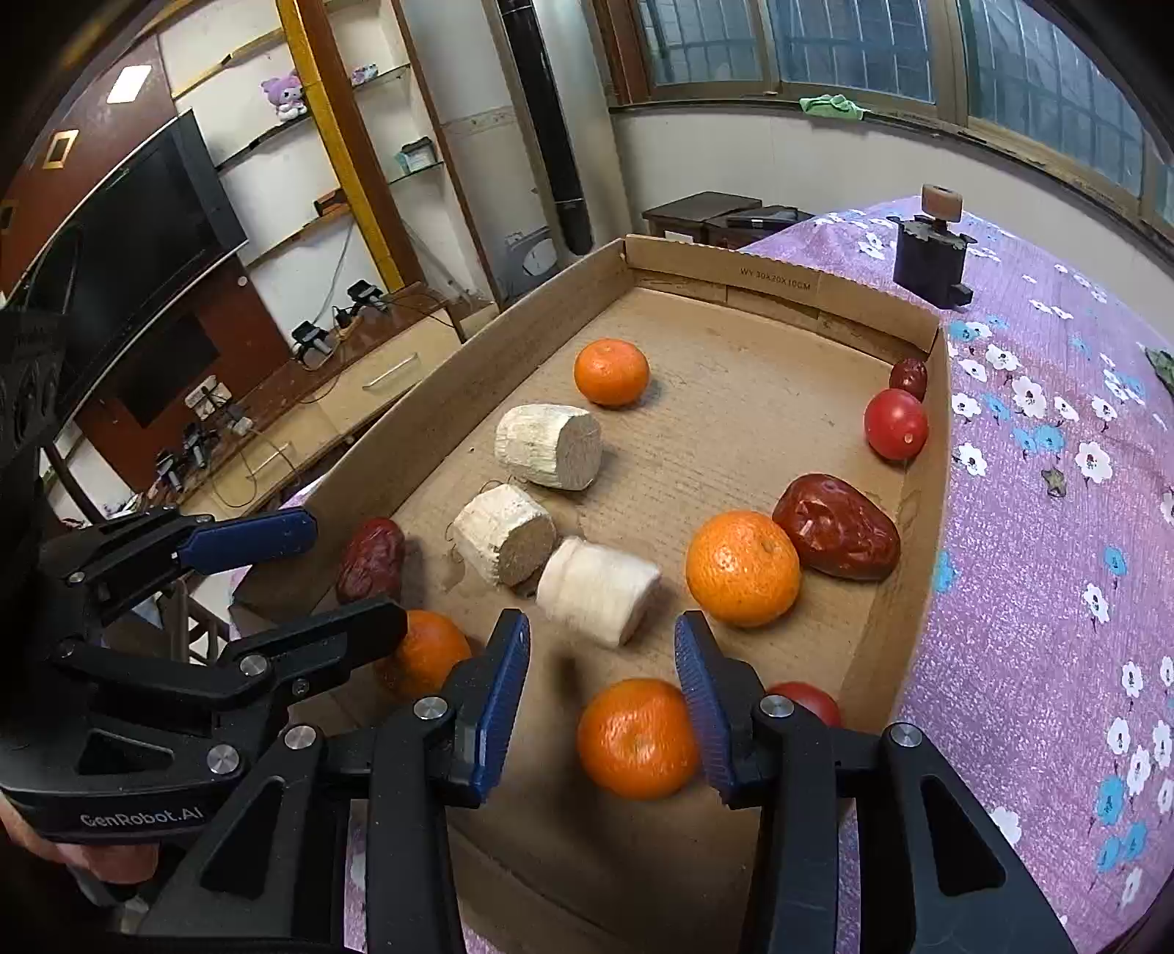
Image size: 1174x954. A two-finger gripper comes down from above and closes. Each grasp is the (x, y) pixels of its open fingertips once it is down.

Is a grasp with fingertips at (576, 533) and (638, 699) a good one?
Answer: No

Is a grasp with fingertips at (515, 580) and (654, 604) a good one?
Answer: No

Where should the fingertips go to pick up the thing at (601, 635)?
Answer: [[542, 688], [651, 528]]

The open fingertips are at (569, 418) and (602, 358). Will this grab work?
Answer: Yes

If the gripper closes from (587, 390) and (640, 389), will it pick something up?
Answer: No

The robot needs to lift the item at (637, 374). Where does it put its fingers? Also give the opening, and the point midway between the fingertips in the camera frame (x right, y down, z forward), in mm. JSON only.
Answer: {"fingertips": [[550, 391], [680, 390]], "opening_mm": 62, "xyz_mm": [7, -54, 206]}

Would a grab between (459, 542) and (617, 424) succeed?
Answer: No

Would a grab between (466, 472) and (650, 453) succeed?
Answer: Yes

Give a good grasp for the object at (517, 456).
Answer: [[481, 489], [628, 440]]

